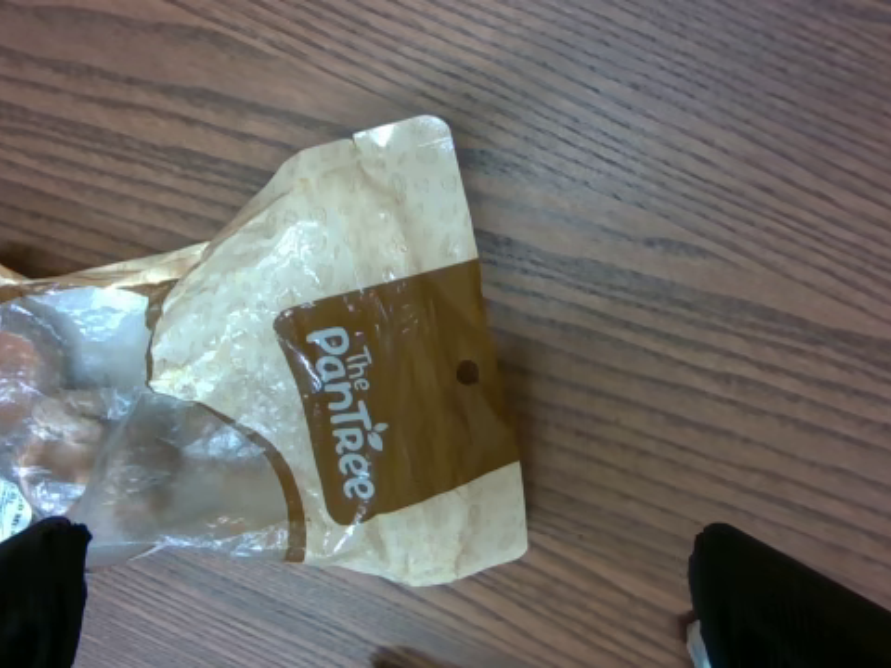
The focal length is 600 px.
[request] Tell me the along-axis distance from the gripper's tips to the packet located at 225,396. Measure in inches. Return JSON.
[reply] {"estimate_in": 3.6}
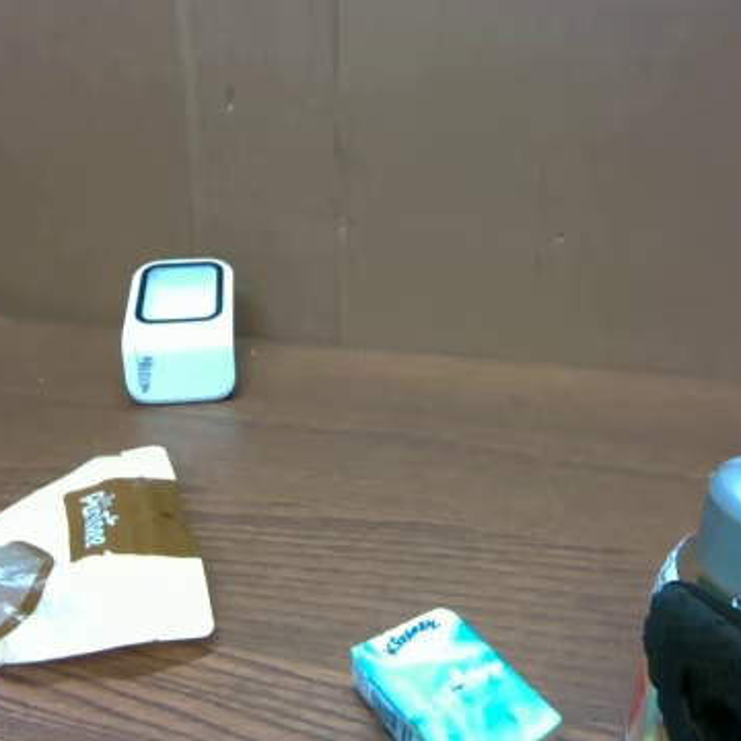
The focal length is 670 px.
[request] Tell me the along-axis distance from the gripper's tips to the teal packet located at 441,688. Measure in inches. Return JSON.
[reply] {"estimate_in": 4.6}
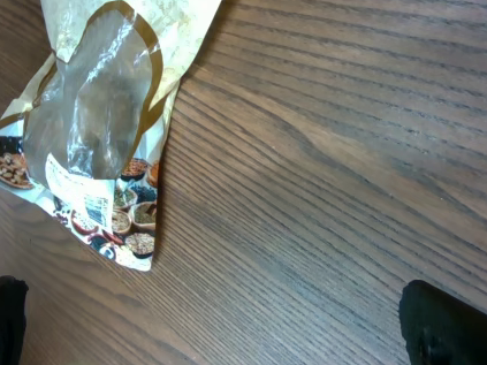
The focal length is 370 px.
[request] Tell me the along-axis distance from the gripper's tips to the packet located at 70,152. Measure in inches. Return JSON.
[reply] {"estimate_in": 4.4}
